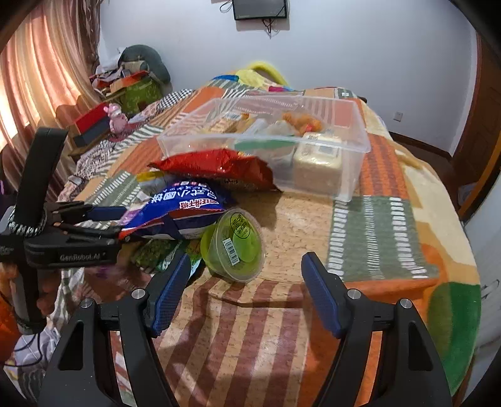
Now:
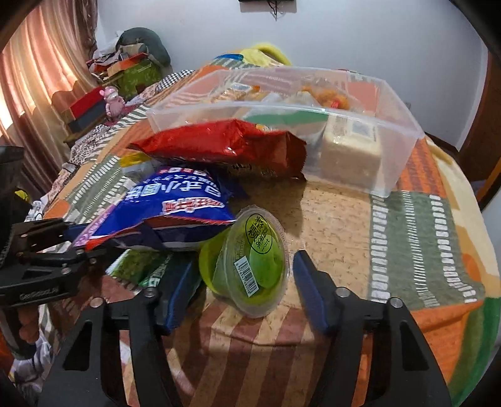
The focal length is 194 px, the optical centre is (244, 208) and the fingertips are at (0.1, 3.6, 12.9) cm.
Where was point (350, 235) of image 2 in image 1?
[314, 230]
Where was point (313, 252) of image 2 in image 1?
[283, 242]
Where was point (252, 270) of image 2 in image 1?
[235, 248]
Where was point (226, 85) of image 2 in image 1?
[221, 114]
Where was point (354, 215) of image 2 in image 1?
[318, 216]
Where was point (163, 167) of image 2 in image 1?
[176, 181]
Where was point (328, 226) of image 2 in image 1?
[296, 224]
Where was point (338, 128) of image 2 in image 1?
[306, 150]
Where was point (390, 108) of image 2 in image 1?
[353, 130]
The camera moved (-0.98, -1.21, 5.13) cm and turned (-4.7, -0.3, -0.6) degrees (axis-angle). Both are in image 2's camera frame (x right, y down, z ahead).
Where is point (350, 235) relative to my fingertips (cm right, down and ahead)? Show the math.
Same point in image 1: (314, 230)
Lens distortion: too large to triangulate
Depth: about 12.2 cm
Right of the camera: about 7.5 cm
Down from the camera: about 1.9 cm
Offset = (right, down, depth) - fingertips = (7.5, 1.9, 12.2) - (0.1, 3.6, 12.9) = (7.4, -1.7, -0.7) cm
Between the fingers? no
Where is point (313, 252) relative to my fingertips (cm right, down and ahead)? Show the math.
Same point in image 1: (283, 242)
Lens distortion: too large to triangulate
Depth: about 11.8 cm
Right of the camera: about 4.5 cm
Down from the camera: about 2.9 cm
Offset = (right, down, depth) - fingertips = (4.5, 2.9, 11.8) - (0.1, 3.6, 12.9) = (4.4, -0.7, -1.1) cm
Between the fingers? maybe
